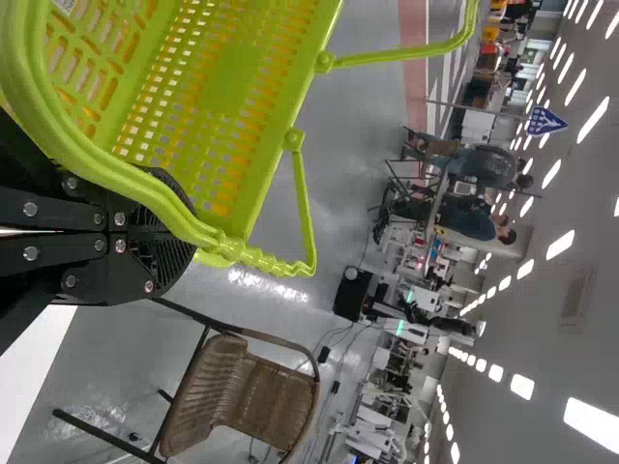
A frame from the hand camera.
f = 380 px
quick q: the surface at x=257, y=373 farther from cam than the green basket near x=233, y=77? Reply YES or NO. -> YES.
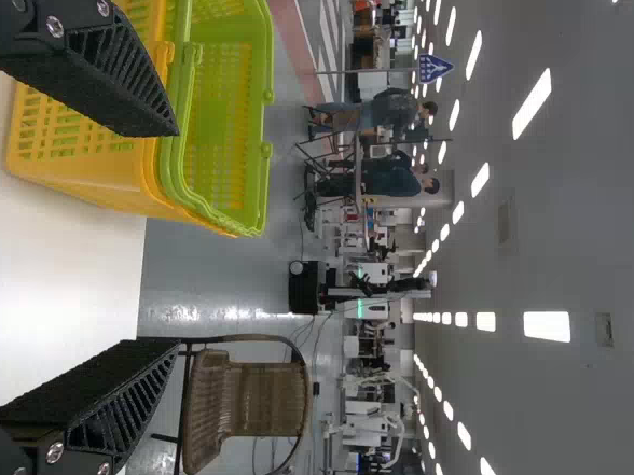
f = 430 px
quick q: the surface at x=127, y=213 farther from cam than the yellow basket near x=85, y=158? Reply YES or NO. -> YES.
